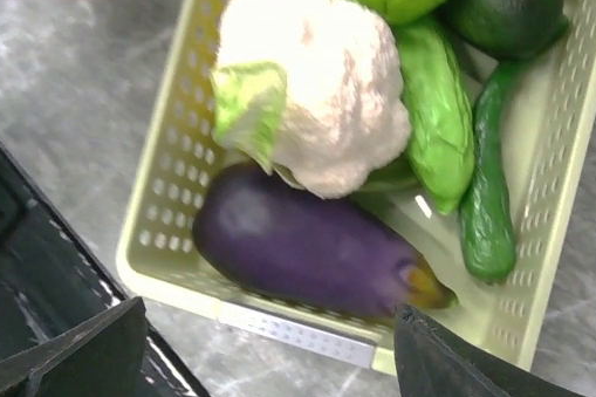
closer to fingertips, the eggplant vs the cucumber located at x=488, y=239: eggplant
the pale green perforated plastic basket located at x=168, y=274 left-right relation to gripper: left
forward gripper travel left to the pale green perforated plastic basket (millimeters): 95
